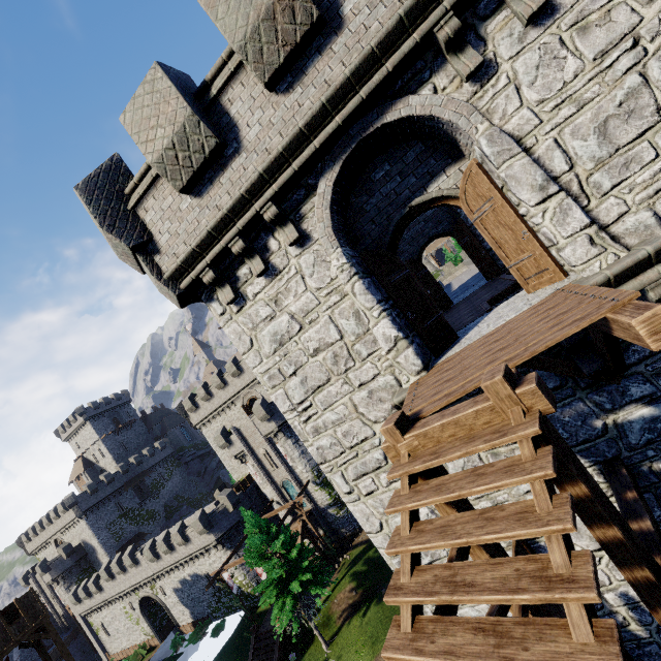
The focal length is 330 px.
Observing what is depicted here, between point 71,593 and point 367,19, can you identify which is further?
point 71,593

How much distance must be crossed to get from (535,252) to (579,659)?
557cm

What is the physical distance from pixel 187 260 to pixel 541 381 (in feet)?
22.2

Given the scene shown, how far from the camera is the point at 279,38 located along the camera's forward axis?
17.5 feet

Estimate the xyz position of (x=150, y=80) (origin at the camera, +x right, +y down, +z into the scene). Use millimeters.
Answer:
(-3314, -4606, 6078)

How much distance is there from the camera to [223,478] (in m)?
71.4

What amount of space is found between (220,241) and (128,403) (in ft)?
280

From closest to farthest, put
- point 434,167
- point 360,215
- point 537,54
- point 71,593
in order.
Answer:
point 537,54 → point 434,167 → point 360,215 → point 71,593

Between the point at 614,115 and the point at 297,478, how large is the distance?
124 feet

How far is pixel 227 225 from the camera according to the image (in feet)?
22.1

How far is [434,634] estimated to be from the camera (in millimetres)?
2662

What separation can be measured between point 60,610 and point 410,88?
83134mm

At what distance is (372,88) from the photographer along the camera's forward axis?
541cm

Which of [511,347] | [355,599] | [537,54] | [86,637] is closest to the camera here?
[511,347]

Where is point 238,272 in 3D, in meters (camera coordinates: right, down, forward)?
(-2.05, -1.29, 7.33)

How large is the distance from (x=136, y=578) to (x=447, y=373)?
54.2m

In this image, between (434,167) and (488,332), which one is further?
(434,167)

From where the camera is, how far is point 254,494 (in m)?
41.5

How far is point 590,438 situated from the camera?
561 cm

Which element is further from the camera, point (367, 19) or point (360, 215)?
point (360, 215)

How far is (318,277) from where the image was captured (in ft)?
22.1

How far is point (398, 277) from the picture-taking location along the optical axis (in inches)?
273

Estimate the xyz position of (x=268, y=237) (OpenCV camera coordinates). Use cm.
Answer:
(-131, -196, 694)
